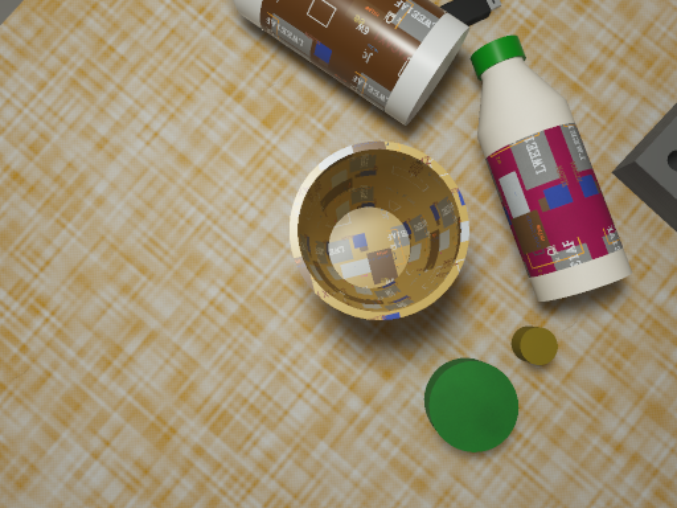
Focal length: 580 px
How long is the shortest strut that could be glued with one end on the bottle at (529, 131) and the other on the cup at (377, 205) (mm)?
46 mm.

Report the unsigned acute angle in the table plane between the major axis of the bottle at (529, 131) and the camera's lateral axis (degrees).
71 degrees.

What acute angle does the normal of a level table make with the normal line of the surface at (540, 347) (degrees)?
0 degrees.

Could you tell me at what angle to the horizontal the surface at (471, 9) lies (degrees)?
1 degree.

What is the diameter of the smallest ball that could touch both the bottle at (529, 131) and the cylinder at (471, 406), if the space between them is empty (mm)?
46 mm.

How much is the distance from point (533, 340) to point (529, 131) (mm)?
122 mm.

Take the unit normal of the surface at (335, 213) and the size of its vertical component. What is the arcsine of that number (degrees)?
13 degrees.

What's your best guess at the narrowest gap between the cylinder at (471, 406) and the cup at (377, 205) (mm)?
52 mm.

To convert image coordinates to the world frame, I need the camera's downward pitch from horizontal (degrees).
85 degrees.

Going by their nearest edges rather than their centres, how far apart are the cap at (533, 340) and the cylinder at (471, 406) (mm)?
16 mm.

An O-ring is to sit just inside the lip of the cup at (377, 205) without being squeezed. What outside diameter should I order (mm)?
78 mm.

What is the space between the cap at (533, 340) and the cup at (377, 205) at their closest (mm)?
71 mm.

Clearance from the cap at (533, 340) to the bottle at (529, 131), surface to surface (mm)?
16 mm.

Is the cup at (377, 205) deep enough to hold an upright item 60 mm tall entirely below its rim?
Yes.

